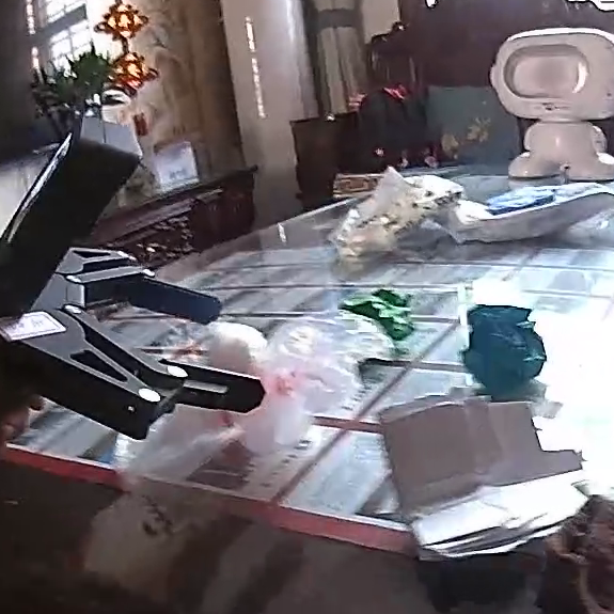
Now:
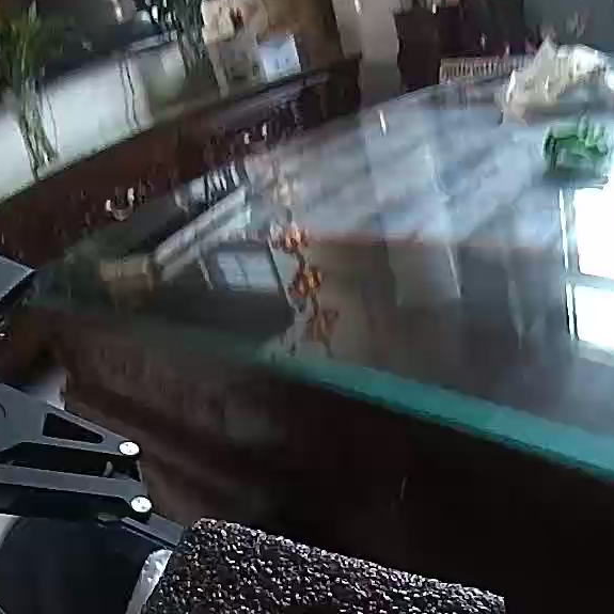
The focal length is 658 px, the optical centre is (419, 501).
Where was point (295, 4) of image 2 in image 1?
[201, 109]
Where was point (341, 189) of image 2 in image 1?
hidden
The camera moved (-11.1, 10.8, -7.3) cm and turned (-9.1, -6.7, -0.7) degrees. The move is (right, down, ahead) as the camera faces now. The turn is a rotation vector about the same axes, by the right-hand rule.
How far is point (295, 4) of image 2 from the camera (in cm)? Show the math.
Same point in image 1: (201, 109)
Lens distortion: too large to triangulate
Depth ~ 218.5 cm
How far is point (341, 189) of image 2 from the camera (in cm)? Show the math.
Same point in image 1: hidden, so can't triangulate
Depth ~ 56.1 cm
